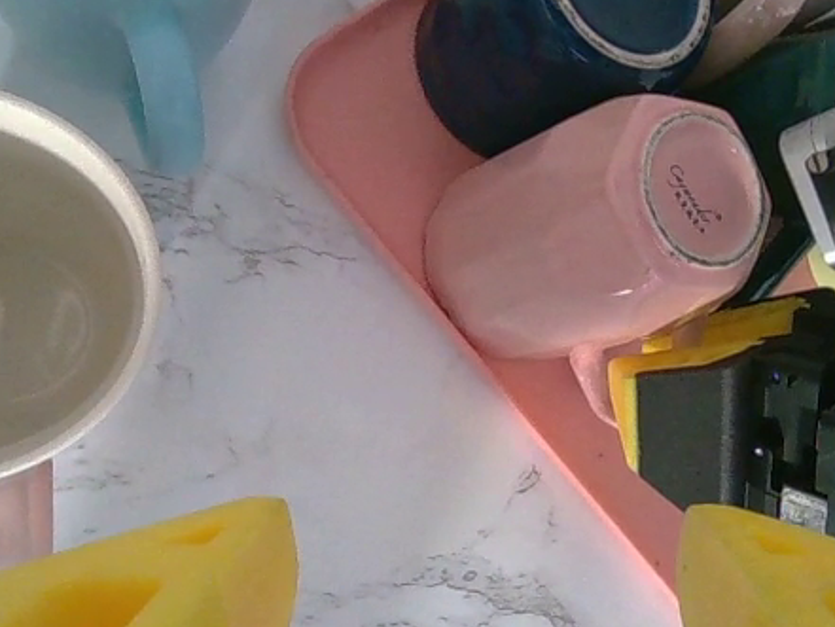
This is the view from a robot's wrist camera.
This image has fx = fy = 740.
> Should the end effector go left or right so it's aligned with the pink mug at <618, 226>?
right
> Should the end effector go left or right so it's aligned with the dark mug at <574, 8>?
right
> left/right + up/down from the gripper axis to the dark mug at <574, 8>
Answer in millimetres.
25 millimetres right and 40 millimetres up
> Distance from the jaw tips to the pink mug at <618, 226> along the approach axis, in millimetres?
123 millimetres
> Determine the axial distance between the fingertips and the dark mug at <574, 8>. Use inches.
7.2 inches
